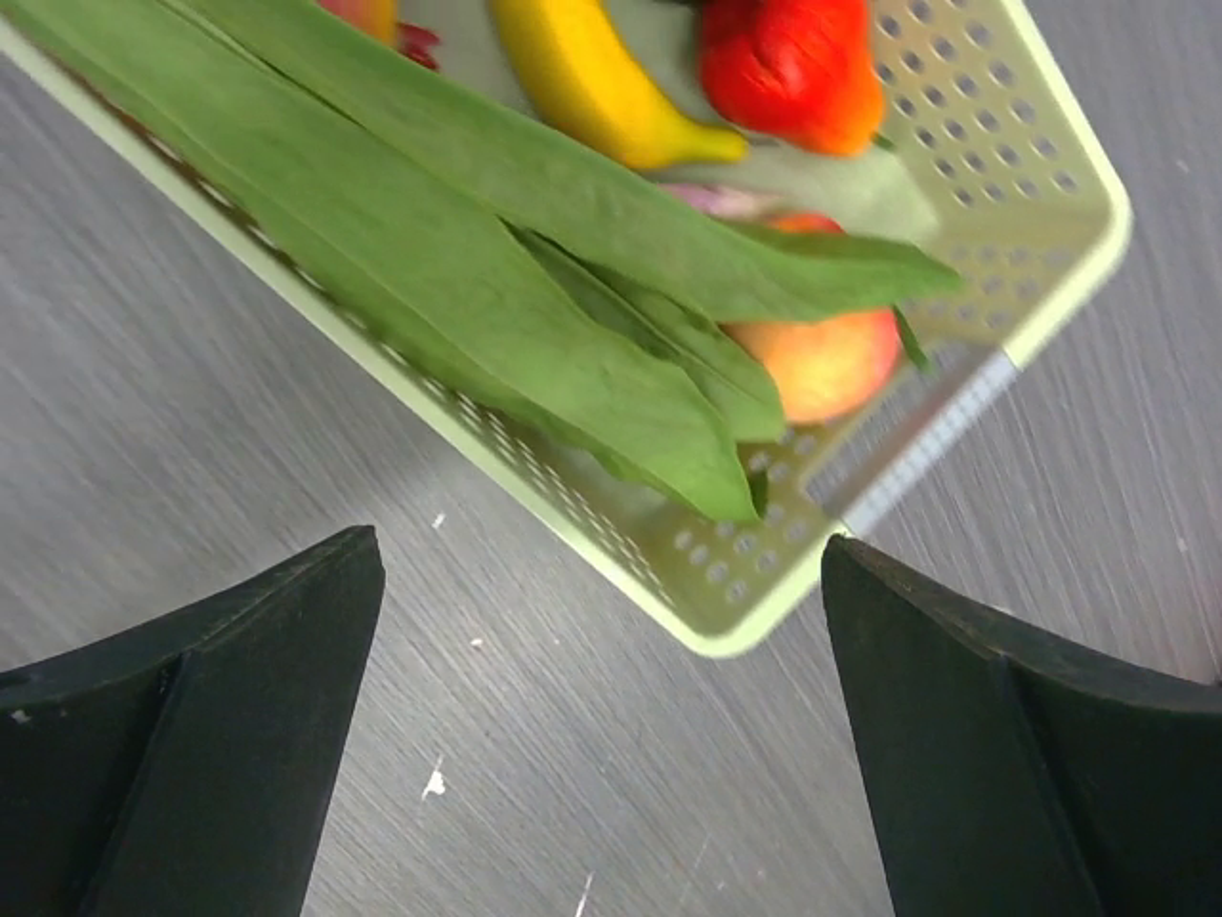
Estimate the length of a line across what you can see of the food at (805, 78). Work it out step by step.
Physical span ≈ 6.2 cm
Edges: (701, 78), (877, 78)
Apparent span = 877 - 701 = 176 px
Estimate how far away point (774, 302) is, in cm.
21.6
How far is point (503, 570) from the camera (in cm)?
31.0
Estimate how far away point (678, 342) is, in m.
0.22
